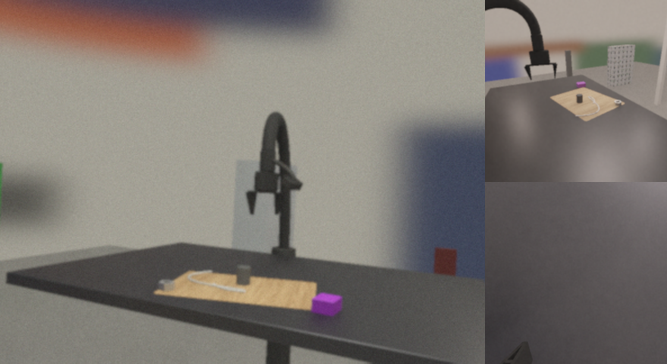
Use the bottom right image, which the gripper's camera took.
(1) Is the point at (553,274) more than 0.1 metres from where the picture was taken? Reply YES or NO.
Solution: YES
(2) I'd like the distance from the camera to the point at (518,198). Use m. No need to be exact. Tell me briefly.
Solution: 0.24 metres or so.
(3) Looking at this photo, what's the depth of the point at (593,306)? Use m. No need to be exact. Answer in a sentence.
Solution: The point at (593,306) sits about 0.28 metres away.
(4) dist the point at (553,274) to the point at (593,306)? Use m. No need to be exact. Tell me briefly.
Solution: Around 0.07 metres, point to point.
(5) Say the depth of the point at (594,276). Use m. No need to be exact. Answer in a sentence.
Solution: The point at (594,276) sits about 0.27 metres away.
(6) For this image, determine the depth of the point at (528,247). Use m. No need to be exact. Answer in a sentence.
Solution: That's 0.26 metres.
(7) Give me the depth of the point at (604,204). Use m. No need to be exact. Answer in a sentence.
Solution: I'd say 0.23 metres.
